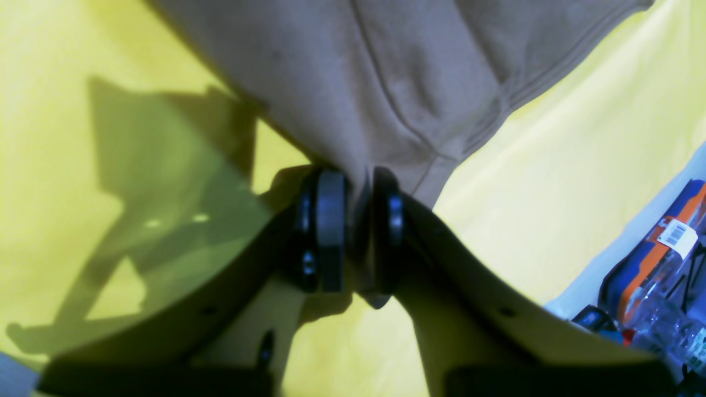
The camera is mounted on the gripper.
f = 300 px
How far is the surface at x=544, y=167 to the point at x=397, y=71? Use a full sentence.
Taking depth into account, the surface at x=544, y=167 and the point at x=397, y=71 are 137 millimetres apart.
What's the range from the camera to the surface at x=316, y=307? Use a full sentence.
The camera is separated from the surface at x=316, y=307 by 155 millimetres.
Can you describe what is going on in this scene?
A dark gripper is holding or closing on a piece of grayish-brown fabric above a bright yellow surface. The gripper and cloth cast shadows on the yellow. At the right edge, an orange-and-blue item and some clear plastic sit on a bluish surface.
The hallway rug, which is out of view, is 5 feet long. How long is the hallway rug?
5 feet
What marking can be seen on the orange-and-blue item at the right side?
It has a small white label that looks like a barcode.
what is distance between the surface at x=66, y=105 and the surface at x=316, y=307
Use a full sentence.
The vector from the surface at x=66, y=105 to the surface at x=316, y=307 has a length of 124 millimetres.
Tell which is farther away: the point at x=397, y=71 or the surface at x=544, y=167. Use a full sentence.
Ranking the point at x=397, y=71 and the surface at x=544, y=167 by depth, the farther comes out as the surface at x=544, y=167.
